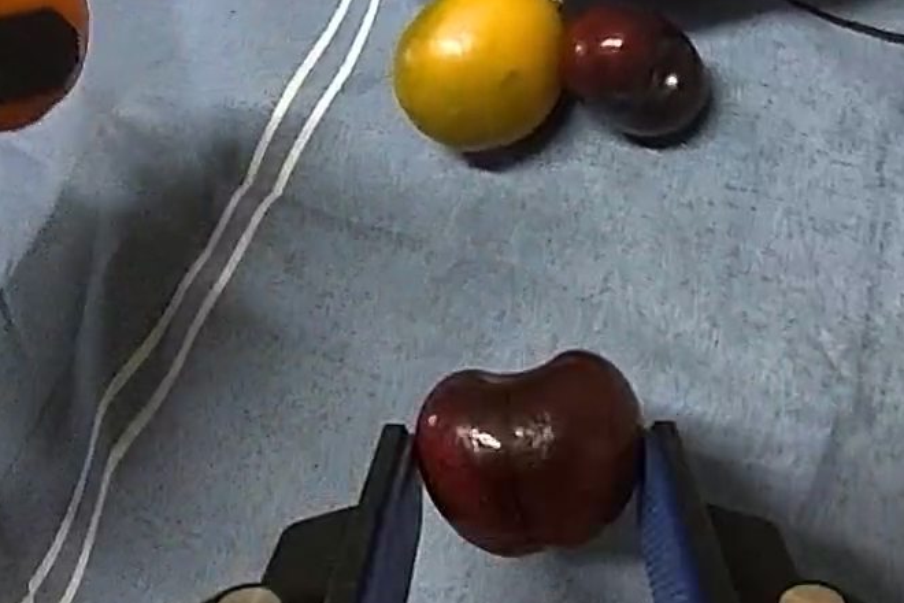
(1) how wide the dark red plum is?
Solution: 3.0cm
